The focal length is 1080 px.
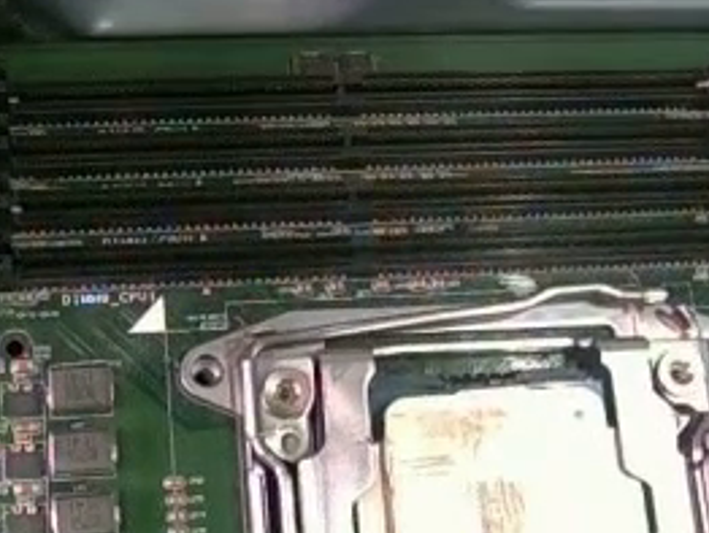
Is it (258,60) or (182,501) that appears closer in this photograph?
(182,501)

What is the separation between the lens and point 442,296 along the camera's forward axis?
19.5 cm

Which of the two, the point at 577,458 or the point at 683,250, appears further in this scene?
the point at 683,250

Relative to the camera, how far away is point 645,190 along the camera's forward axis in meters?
0.208

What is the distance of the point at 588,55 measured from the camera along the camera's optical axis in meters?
0.214

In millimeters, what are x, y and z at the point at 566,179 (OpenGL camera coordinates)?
(38, 16, -205)

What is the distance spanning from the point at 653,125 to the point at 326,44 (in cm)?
6.3

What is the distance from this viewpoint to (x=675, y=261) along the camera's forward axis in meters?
0.207

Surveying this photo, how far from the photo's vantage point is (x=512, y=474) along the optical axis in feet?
0.598

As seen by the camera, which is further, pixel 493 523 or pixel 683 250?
pixel 683 250

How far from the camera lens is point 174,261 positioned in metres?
0.186

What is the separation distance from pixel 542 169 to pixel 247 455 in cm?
7.7

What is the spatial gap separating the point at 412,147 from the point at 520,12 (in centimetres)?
3.4

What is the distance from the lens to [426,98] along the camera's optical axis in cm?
20.3

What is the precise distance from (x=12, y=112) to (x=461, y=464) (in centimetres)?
9.7

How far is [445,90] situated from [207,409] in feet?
0.243

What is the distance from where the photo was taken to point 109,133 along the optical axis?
0.614 ft

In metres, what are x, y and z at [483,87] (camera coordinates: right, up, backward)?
(0.023, 0.033, -0.207)

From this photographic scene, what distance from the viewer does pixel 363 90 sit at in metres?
0.201

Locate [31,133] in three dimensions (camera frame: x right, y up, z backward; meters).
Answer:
(-0.056, 0.023, -0.183)

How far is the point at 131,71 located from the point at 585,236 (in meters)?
0.088
